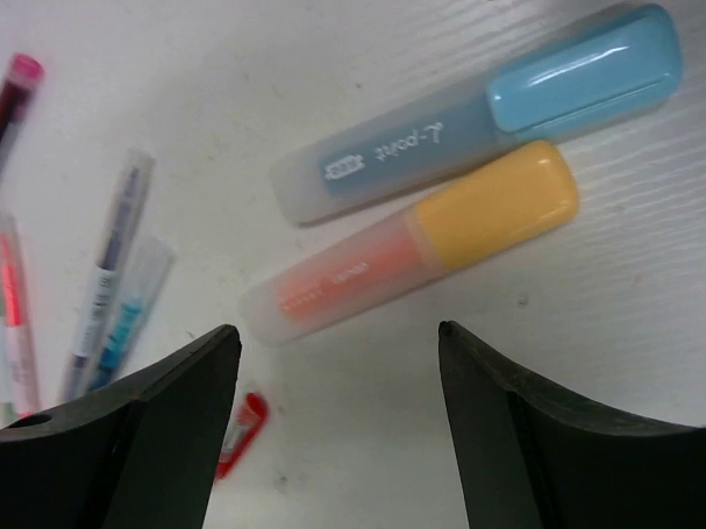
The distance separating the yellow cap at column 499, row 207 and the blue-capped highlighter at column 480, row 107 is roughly 28mm.
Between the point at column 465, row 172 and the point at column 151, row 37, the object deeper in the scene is the point at column 151, row 37.
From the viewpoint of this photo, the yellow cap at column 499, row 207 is 127mm away.
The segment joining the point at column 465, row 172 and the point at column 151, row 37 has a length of 126mm.
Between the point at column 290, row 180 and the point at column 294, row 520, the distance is 146mm.
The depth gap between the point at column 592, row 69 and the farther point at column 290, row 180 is 43mm.
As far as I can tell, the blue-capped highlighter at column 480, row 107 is 125mm from the camera.
